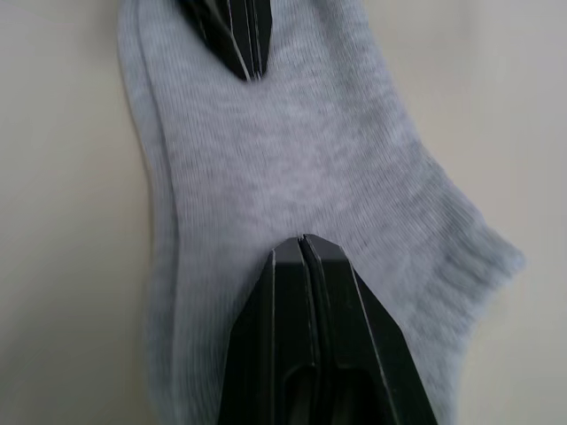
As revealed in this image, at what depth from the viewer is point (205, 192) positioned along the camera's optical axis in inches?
3.62

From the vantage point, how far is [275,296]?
0.213 feet

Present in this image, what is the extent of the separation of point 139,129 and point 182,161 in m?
0.019

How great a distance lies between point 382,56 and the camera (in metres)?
0.119

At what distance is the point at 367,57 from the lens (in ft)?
0.387

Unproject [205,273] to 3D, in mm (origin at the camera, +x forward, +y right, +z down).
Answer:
(84, -19, 15)

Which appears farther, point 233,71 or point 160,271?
point 233,71

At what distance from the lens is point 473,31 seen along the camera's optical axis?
0.463ft

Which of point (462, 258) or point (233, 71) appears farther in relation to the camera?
point (233, 71)

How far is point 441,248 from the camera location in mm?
95

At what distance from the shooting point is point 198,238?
87 millimetres

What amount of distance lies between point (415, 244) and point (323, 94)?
5.7cm

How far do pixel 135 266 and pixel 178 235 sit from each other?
0.50 inches

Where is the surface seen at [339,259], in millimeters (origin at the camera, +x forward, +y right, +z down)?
(73, 12, 11)

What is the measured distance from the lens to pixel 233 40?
0.125 m

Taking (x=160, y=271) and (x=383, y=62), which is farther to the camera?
(x=383, y=62)

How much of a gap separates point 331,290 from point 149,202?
2.18 inches

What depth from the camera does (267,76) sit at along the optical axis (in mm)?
130

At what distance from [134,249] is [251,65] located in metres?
0.078

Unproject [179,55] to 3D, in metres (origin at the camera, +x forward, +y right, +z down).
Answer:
(0.118, -0.036, -0.053)

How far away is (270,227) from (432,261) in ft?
0.148
